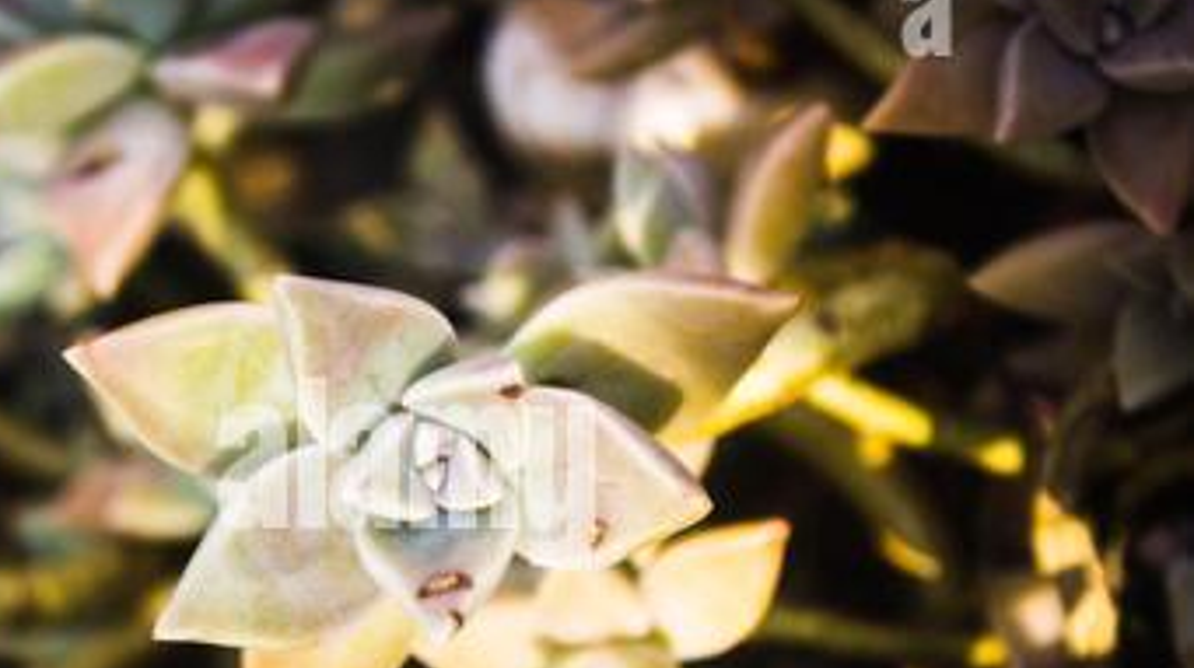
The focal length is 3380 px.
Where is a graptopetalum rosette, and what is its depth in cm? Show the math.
Location: (411, 456)
Edge pixels: (222, 505), (789, 309)
Apparent size = √((789 - 222)² + (505 - 309)²) = 600 px
True size ≈ 6.1 cm
Distance from the camera = focal length × true size / apparent size = 3380 × 6.1 / 600 = 34.4 cm
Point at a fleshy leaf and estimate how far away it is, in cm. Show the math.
Location: (653, 344)
Edge pixels: (509, 351), (796, 309)
Apparent size = √((796 - 509)² + (351 - 309)²) = 290 px
True size ≈ 2.9 cm
Distance from the camera = focal length × true size / apparent size = 3380 × 2.9 / 290 = 33.8 cm
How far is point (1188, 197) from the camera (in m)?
0.37
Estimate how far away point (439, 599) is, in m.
0.34
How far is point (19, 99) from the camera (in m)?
0.39
